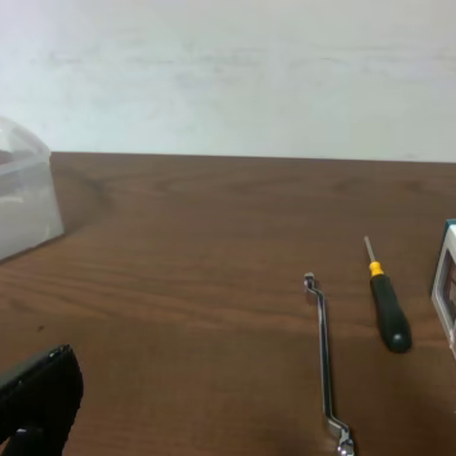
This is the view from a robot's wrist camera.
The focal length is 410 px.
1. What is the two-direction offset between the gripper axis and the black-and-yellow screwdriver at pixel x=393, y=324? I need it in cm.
9.4 to the right, 12.1 down
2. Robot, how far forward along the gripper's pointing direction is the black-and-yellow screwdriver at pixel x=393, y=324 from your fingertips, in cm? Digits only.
17.4
